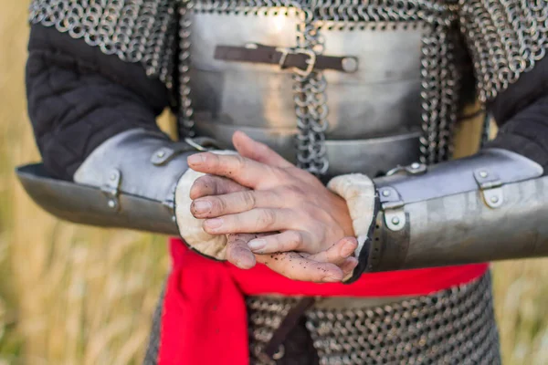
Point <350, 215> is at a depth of one hundred eighteen centimetres.
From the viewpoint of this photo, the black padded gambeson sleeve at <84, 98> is one hundred thirty-one centimetres away.
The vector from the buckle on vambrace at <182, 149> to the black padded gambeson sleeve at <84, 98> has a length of fifteen centimetres.
